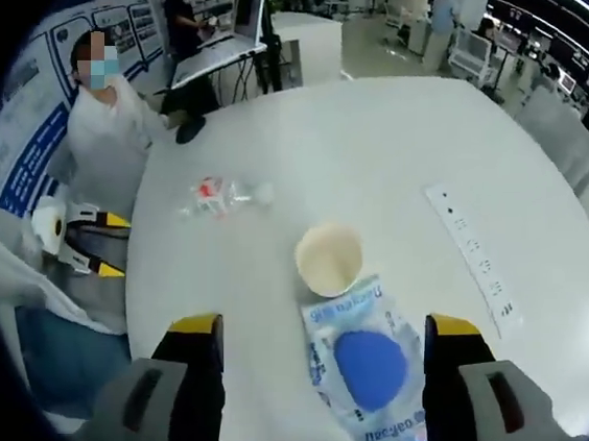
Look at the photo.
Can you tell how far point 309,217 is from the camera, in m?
0.332 meters.
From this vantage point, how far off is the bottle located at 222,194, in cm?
31.1 centimeters.
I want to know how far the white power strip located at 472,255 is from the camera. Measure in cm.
25.4 centimeters.
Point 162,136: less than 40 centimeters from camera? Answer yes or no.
No.
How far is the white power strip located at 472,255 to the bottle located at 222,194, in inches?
15.4 inches.
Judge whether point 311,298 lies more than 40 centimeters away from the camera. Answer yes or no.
No.
